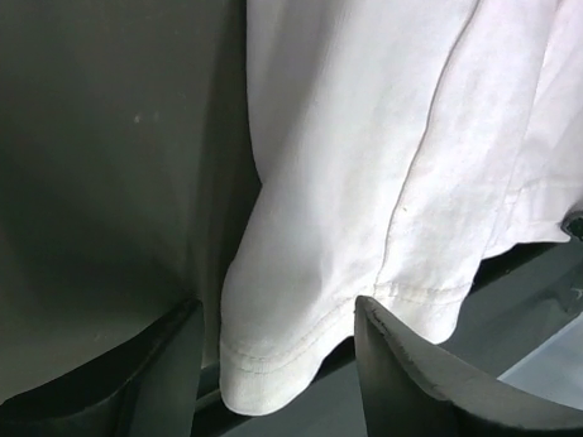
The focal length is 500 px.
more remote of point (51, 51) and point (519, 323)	point (519, 323)
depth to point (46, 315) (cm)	11.7
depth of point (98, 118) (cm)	10.3
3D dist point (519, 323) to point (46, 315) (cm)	32.2
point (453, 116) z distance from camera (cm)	16.3
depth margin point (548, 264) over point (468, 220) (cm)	14.0
